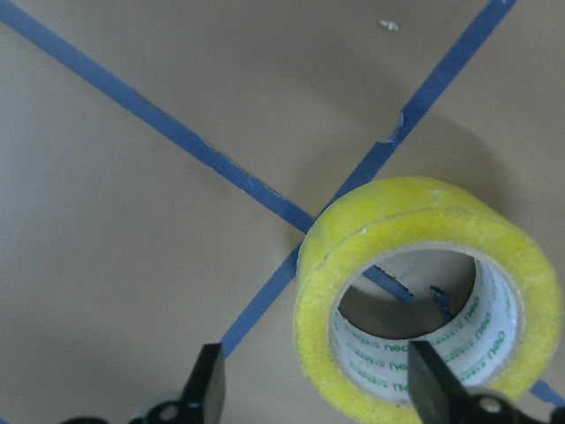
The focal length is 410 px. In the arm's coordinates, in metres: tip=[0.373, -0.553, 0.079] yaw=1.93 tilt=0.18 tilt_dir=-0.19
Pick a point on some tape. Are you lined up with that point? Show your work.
Tape: pixel (497, 344)
Spot straight below the gripper: (316, 337)
Gap right in the picture ≈ 0.081 m
Gap up in the picture ≈ -0.009 m
Picture right, in the arm's axes = (cos(yaw), sin(yaw)) = (cos(1.93), sin(1.93)) = (-0.352, 0.936)
Picture up, in the arm's axes = (-sin(yaw), cos(yaw)) = (-0.936, -0.352)
Move = gap right · picture right + gap up · picture up = 0.081 · (-0.352, 0.936) + (-0.009) · (-0.936, -0.352) = (-0.020, 0.079) m
Goal = tip + move = (0.373, -0.553) + (-0.020, 0.079) = (0.353, -0.474) m
Length of the move = √((-0.020)² + 0.079²) = 0.081 m
Lined up (within 0.02 m)? 0.081 ≥ 0.02, so no
